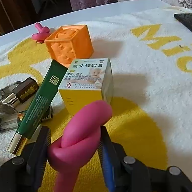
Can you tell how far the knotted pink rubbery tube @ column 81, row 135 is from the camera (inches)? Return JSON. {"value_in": 3.8}
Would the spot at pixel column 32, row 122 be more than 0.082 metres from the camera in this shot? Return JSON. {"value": true}
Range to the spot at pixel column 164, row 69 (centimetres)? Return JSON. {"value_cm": 20.6}
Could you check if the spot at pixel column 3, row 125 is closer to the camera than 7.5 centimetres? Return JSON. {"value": false}
